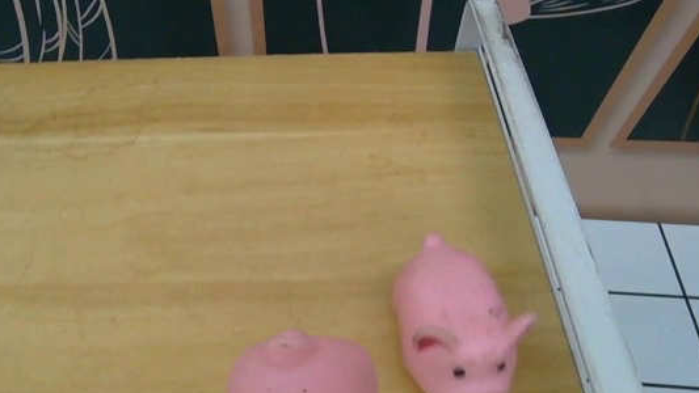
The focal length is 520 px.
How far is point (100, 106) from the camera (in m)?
0.225
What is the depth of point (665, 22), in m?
0.406
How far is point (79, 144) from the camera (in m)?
0.213
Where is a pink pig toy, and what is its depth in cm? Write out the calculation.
Position in the image: (460, 337)
Endpoints: (398, 275), (510, 384)
Apparent size = √((510 - 398)² + (384 - 275)²) = 156 px
True size ≈ 4.3 cm
Distance = focal length · true size / apparent size = 520 · 4.3 / 156 = 14.3 cm
